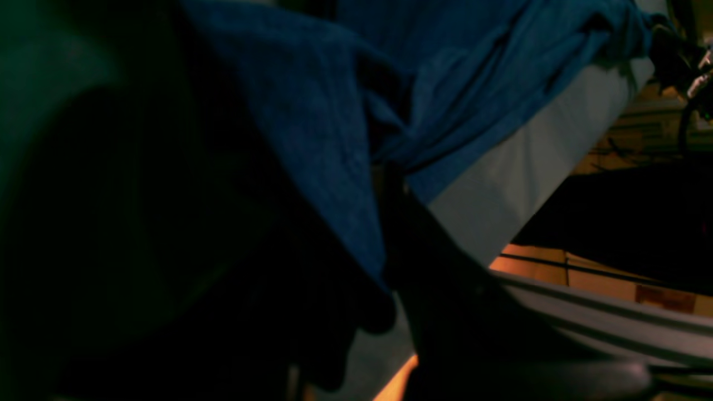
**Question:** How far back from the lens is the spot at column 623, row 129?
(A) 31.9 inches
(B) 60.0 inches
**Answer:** (A) 31.9 inches

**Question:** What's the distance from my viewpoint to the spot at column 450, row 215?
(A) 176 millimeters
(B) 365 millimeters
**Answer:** (A) 176 millimeters

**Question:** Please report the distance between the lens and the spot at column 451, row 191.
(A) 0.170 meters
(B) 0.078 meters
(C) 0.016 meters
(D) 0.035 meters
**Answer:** (A) 0.170 meters

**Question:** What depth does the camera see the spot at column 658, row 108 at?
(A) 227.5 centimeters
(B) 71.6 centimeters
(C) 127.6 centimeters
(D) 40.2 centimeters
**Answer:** (B) 71.6 centimeters

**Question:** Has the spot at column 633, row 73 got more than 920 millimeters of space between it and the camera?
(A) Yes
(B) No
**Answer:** (B) No

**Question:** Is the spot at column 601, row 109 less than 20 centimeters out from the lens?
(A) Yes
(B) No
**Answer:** (B) No

